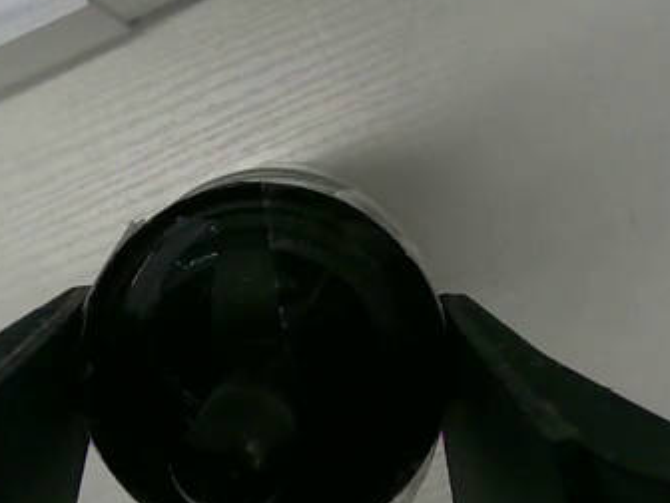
The actual distance between the spot at x=212, y=196 and the spot at x=164, y=200 is close to 0.110 m.
The real-world distance between the spot at x=567, y=324 and the spot at x=102, y=10 is approximately 0.158 m.
The spot at x=288, y=242 is at a depth of 0.120 m.
Between the spot at x=339, y=40 and the spot at x=36, y=342, the lens is nearest to the spot at x=36, y=342.
The camera sees the spot at x=102, y=10 at a depth of 0.196 m.
